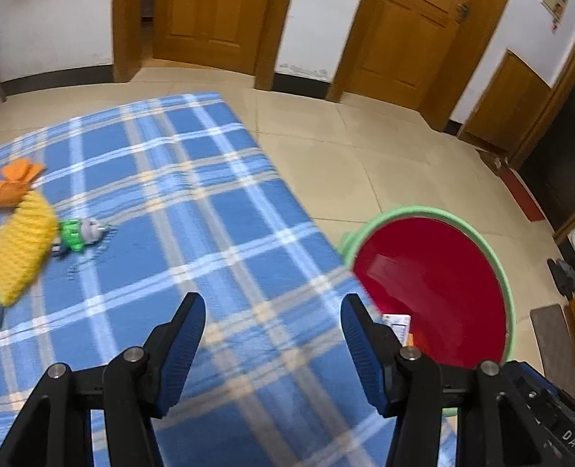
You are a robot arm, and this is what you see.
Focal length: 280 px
Report the depth value at the blue plaid tablecloth at x=206, y=206. Round it. If it isn't there, say absent. Answer: approximately 23 cm
What's the range from the camera to the point at x=316, y=375? Round it. Answer: approximately 16 cm
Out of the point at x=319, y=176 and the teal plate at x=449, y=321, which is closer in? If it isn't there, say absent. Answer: absent
Estimate the distance between the camera and the point at x=52, y=255. Round it. Answer: approximately 16 cm
Do you have the small green toy in sight? Answer: yes
